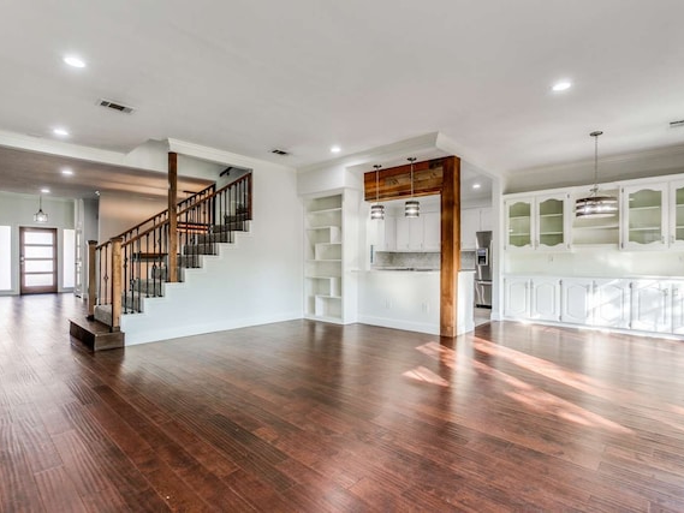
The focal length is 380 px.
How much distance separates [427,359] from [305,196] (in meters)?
3.99

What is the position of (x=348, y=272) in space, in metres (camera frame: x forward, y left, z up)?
(6.67, -0.10, -0.28)

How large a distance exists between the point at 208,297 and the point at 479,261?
6225 millimetres

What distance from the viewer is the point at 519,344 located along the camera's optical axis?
17.1 ft

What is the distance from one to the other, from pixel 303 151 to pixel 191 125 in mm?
1769

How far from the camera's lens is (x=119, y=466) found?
6.76 feet

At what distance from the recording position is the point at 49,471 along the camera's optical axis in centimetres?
201

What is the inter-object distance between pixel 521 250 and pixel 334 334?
3.92 meters

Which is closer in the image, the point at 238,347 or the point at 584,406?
the point at 584,406

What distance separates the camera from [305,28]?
267 cm

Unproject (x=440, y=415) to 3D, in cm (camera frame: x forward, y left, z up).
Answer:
(283, -73, -118)

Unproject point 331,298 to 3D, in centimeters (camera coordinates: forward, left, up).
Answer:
(698, 21, -78)

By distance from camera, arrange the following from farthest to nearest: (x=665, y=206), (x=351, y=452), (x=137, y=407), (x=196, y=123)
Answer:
(x=665, y=206), (x=196, y=123), (x=137, y=407), (x=351, y=452)

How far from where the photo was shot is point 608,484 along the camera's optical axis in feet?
6.55

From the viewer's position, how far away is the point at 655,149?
5.72m

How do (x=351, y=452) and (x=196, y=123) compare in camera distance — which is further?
(x=196, y=123)

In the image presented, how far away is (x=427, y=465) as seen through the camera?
214cm

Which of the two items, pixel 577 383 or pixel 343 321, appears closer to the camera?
pixel 577 383

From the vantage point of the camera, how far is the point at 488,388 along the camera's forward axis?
3.42m

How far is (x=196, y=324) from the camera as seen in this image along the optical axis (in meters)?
5.66

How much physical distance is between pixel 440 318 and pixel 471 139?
2.60 meters

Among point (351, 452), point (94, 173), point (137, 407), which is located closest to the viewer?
point (351, 452)

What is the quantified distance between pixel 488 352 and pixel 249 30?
427 cm
